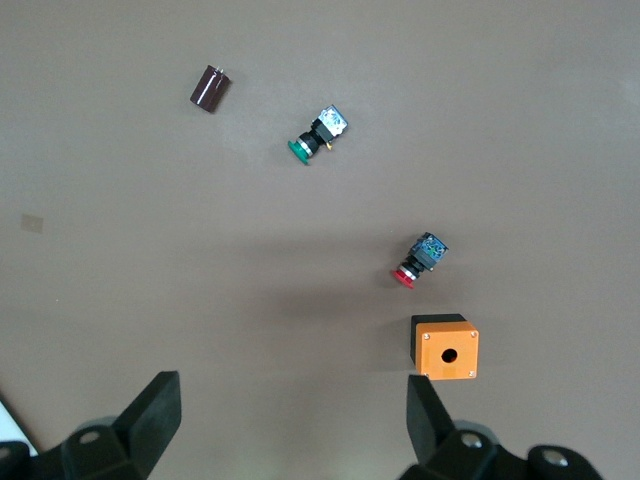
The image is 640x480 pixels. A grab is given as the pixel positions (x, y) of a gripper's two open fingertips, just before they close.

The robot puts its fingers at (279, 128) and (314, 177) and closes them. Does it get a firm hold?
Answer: Yes

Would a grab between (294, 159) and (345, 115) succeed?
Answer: Yes

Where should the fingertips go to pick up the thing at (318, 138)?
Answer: [[305, 119], [334, 155]]

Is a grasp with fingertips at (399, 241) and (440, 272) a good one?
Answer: Yes

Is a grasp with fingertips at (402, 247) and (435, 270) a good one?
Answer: Yes

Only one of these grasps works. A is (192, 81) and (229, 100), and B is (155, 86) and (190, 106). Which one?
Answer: A

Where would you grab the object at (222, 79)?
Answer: [[194, 80], [228, 101]]

